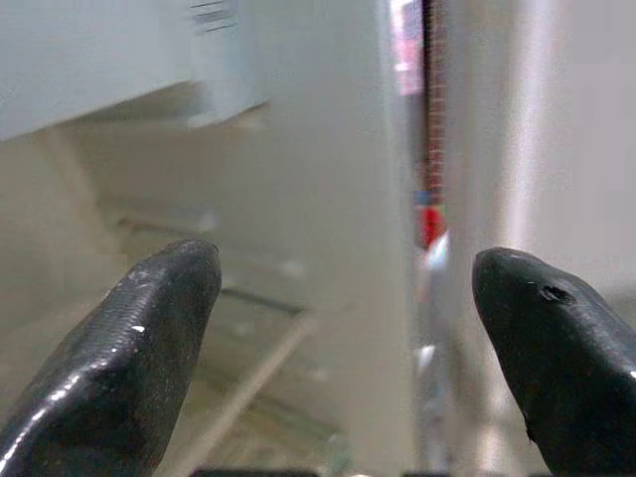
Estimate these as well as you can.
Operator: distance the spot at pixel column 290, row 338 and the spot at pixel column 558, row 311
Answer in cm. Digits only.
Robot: 27
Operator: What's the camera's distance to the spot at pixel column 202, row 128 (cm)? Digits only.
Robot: 26
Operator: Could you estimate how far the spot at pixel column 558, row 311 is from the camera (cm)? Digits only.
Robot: 7
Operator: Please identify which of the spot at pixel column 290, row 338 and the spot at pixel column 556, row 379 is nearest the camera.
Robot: spot at pixel column 556, row 379
